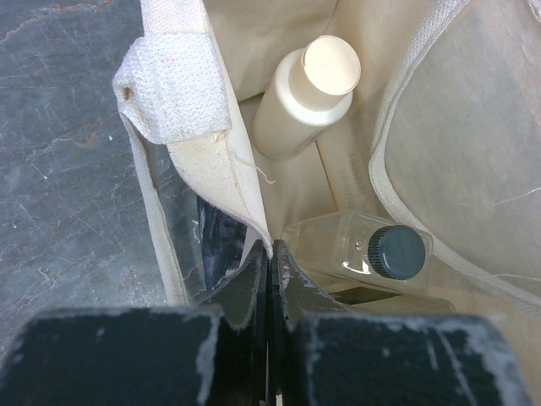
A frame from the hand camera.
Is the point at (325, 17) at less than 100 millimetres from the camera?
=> nope
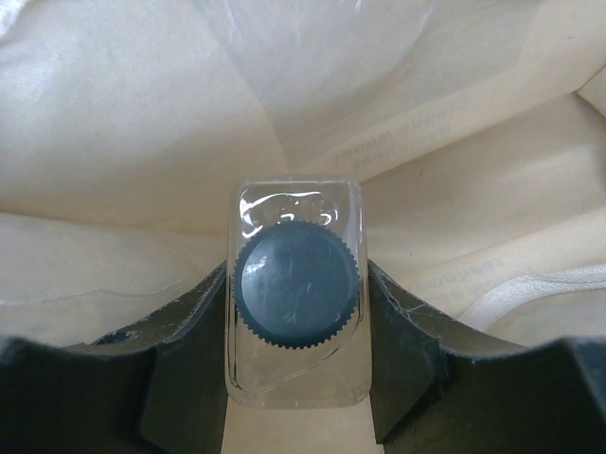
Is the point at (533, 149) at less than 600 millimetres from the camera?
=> yep
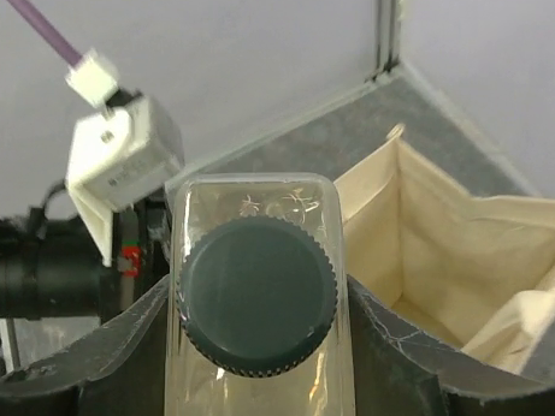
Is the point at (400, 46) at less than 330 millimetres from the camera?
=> nope
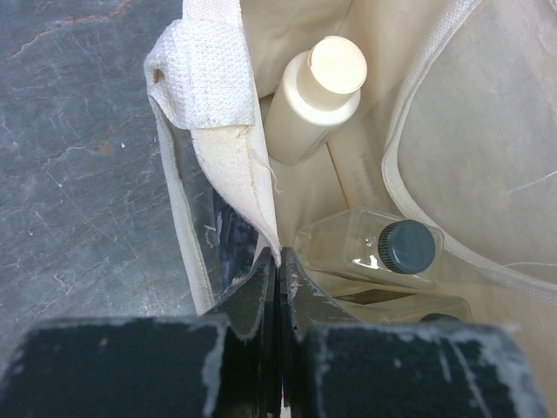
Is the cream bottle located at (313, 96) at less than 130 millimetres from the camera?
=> nope
